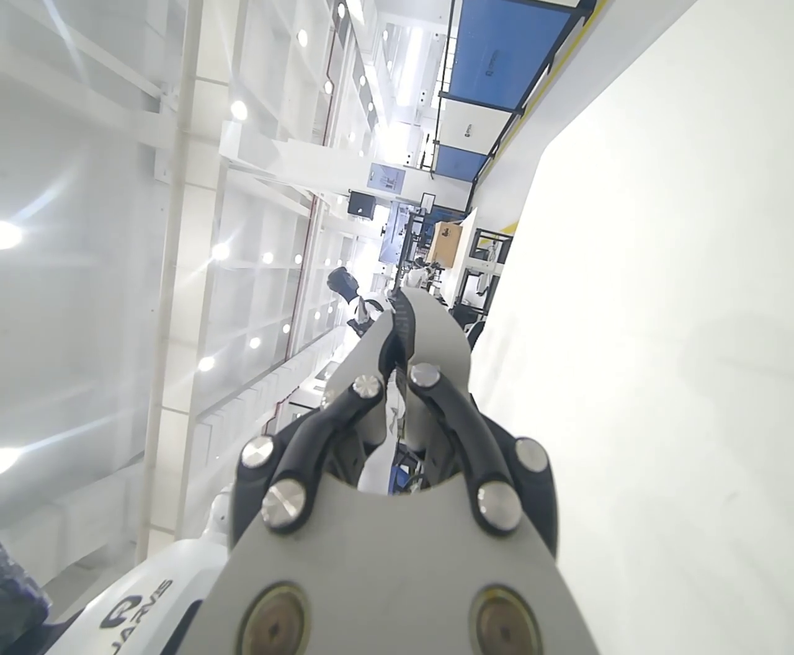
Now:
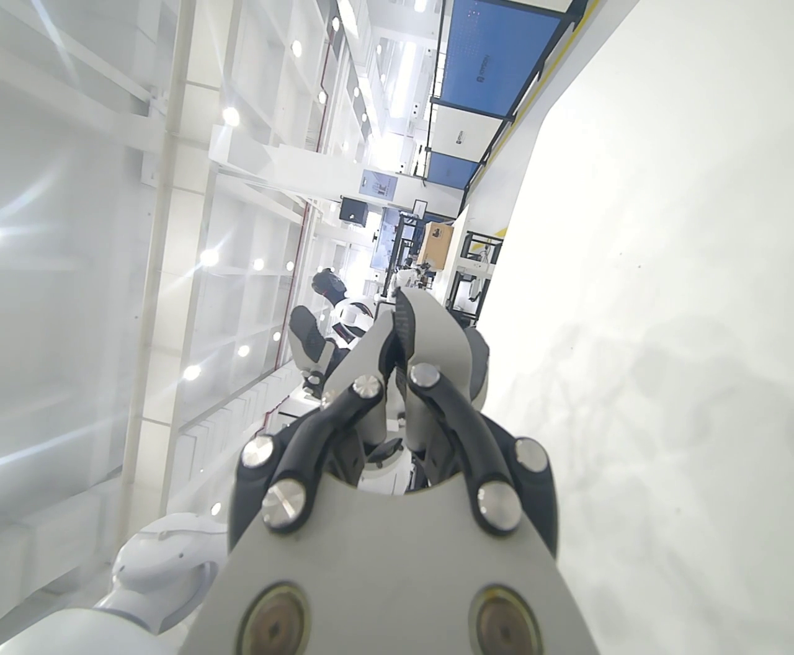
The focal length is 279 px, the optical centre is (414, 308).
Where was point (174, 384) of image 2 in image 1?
[191, 375]
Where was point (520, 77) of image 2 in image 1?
[529, 70]
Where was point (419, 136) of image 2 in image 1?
[426, 124]
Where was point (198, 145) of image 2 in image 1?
[209, 141]
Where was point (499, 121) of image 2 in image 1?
[508, 114]
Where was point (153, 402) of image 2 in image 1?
[171, 391]
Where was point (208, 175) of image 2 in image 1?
[219, 171]
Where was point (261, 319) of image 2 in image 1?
[271, 312]
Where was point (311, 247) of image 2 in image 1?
[318, 239]
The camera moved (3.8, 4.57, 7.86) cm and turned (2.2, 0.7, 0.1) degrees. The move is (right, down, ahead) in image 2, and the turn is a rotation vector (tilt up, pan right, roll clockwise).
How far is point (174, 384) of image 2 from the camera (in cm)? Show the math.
Match in image 1: (191, 375)
Lens distortion: small
With the camera's turn undone = (191, 375) rotated by (-2.2, -0.7, -0.1) degrees = (183, 388)
Shift in x = 183 − 174 = 9 px, too small to triangulate
Depth by eye ≈ 294.3 cm
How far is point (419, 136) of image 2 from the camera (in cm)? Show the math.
Match in image 1: (426, 124)
Lens distortion: small
With the camera's turn undone = (426, 124) rotated by (-2.2, -0.7, -0.1) degrees = (422, 139)
Shift in x = 422 − 419 = 3 px, too small to triangulate
Depth by eye ≈ 516.3 cm
